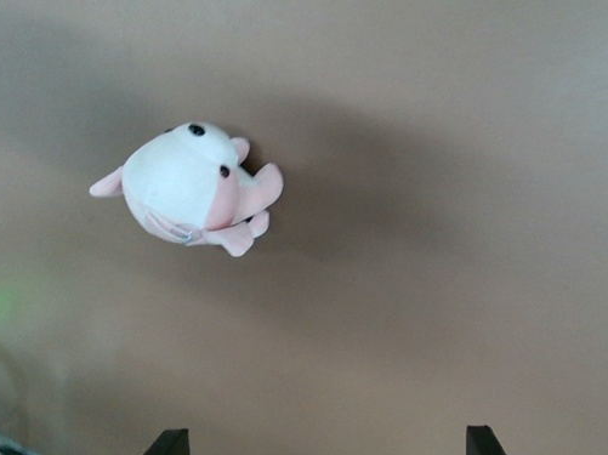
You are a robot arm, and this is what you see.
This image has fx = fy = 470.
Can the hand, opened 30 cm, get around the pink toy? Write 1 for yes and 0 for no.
1

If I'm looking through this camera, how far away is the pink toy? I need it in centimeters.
40.3 cm

